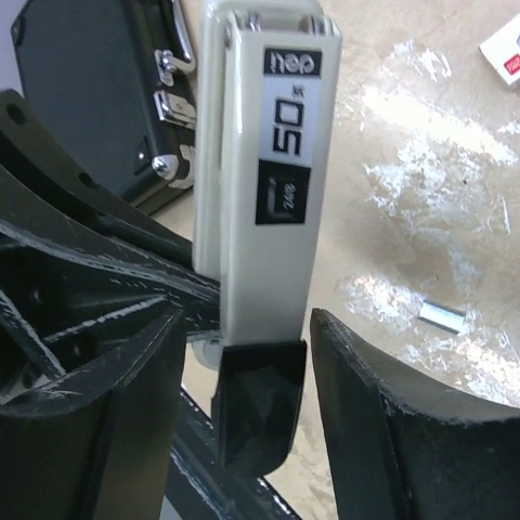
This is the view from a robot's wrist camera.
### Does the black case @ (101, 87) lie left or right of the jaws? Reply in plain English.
Relative to my fingers, the black case @ (101, 87) is on my left.

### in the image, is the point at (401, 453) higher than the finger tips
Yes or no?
No.

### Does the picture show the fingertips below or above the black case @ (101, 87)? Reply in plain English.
The fingertips appear below the black case @ (101, 87) in the picture.

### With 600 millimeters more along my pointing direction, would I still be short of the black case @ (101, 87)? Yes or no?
No

